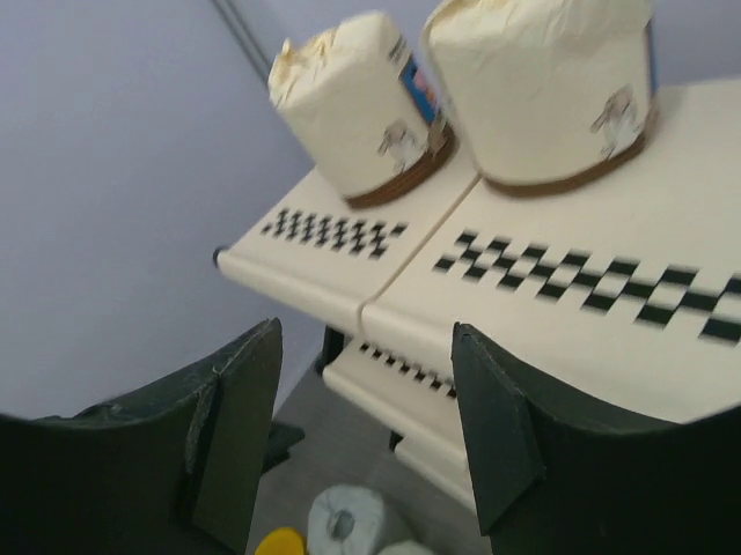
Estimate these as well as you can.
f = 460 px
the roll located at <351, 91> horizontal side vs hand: left
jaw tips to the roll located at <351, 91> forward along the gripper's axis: 21 cm
